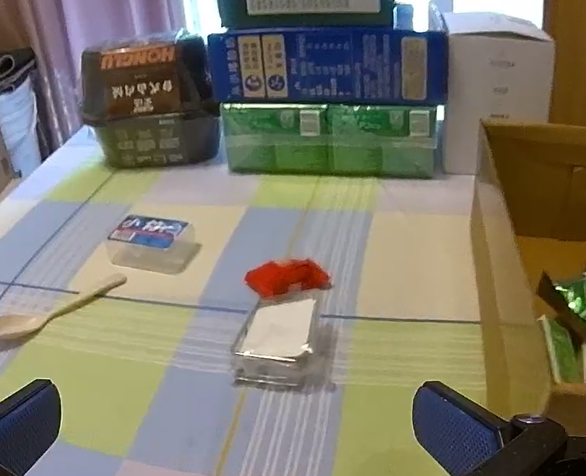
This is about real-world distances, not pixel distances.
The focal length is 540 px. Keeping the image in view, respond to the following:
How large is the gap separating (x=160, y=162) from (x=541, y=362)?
1.905ft

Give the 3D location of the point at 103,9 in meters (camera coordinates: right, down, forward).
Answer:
(-0.587, -0.735, 1.539)

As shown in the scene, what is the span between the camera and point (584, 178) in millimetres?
479

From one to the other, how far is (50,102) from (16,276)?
133.1 centimetres

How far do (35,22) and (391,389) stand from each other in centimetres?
165.7

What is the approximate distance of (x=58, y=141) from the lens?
1.73 m

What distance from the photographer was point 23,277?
1.729 feet

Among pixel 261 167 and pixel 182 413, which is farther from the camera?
pixel 261 167

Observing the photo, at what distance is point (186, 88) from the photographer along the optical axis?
2.132ft

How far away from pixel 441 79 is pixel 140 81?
1.190 ft

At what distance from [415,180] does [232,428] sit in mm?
396

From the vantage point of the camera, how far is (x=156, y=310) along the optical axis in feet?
1.57

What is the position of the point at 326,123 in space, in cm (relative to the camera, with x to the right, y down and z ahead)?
(4.1, -13.4, 62.4)

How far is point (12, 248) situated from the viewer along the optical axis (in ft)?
1.88

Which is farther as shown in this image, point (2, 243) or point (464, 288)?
point (2, 243)

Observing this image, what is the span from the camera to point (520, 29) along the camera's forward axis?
564 millimetres

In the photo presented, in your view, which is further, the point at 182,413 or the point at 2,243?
the point at 2,243

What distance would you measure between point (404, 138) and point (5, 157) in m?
1.30

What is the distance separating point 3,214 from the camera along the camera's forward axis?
2.099ft

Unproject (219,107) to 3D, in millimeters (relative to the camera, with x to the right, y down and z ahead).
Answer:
(-88, -161, 645)

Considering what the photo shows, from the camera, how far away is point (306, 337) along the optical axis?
0.39 m

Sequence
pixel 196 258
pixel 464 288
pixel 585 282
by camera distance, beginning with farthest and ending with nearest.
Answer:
pixel 196 258
pixel 464 288
pixel 585 282

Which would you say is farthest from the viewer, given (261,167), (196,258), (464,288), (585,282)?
(261,167)
